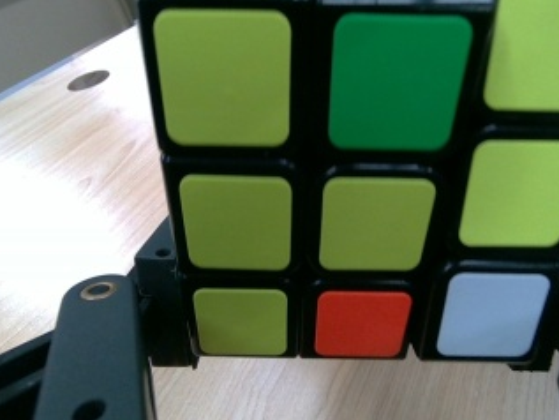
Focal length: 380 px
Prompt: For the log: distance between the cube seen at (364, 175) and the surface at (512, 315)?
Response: 39 millimetres

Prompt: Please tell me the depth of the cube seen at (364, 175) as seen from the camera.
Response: 60 millimetres

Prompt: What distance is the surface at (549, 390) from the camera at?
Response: 137 millimetres

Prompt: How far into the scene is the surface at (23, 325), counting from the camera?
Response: 206 millimetres

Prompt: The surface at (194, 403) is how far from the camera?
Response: 160 millimetres

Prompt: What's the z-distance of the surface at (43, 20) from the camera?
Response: 1415 millimetres

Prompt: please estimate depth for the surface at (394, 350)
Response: 76 millimetres

